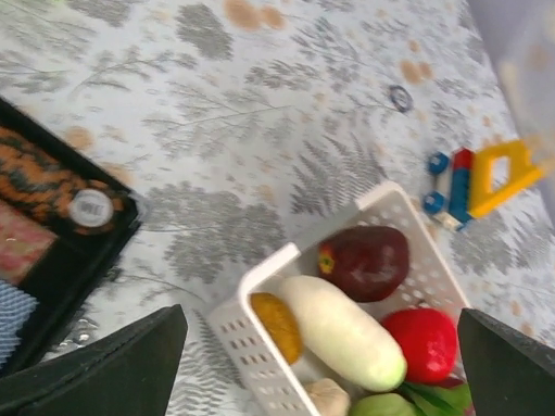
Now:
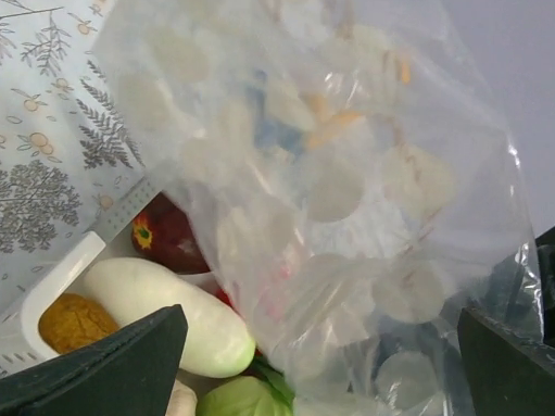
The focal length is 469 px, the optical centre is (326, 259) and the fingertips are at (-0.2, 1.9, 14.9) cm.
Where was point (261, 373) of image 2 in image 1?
[407, 393]
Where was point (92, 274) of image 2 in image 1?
[286, 284]
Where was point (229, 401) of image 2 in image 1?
[375, 407]
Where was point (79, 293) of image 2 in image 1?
[275, 294]
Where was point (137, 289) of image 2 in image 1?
[315, 300]
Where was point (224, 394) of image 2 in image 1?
[372, 402]
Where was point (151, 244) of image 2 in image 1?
[331, 270]
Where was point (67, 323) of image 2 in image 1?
[265, 310]
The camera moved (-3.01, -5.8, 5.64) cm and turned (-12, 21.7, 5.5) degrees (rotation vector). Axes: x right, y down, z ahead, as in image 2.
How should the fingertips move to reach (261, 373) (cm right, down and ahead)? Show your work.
Same point in image 1: (407, 393)
Lens distortion: small
Without the rotation = (407, 393) rotated by (12, -21.7, -5.5) degrees = (235, 291)
Parallax in y = 291 - 373 = -82 px
Pixels from centre = 291 - 259 = 32 px
Depth = (focal length * move down - pixels from centre * move ahead) / parallax = (469 * (-5.8) - 32 * 5.64) / (-82) = (-2720.2 - 180.48) / (-82) = -2900.68 / (-82) = 35.4 cm
Right of the camera = (x - centre x) * depth / focal length = (261 - 326) * 35.4 / 469 = -4.9 cm
Down from the camera = (y - centre y) * depth / focal length = (373 - 259) * 35.4 / 469 = 8.6 cm
From the fingertips = (right, down, depth) - fingertips = (-4.9, 8.6, 35.4) - (-0.2, 1.9, 14.9) = (-4.7, 6.7, 20.5) cm
If I closed now, would that point be between the fingertips? no
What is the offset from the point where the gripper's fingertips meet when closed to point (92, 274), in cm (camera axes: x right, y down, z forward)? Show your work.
Same point in image 1: (286, 284)
Lens distortion: small
Without the rotation = (286, 284) rotated by (12, -21.7, -5.5) degrees = (87, 195)
Parallax in y = 195 - 274 = -79 px
Pixels from centre = 195 - 259 = -64 px
Depth = (focal length * move down - pixels from centre * move ahead) / parallax = (469 * (-5.8) - (-64) * 5.64) / (-79) = (-2720.2 - (-360.96)) / (-79) = -2359.24 / (-79) = 29.9 cm
Right of the camera = (x - centre x) * depth / focal length = (92 - 326) * 29.9 / 469 = -14.9 cm
Down from the camera = (y - centre y) * depth / focal length = (274 - 259) * 29.9 / 469 = 1.0 cm
From the fingertips = (right, down, depth) - fingertips = (-14.9, 1.0, 29.9) - (-0.2, 1.9, 14.9) = (-14.7, -0.9, 15.0) cm
If I closed now, would that point be between the fingertips? no
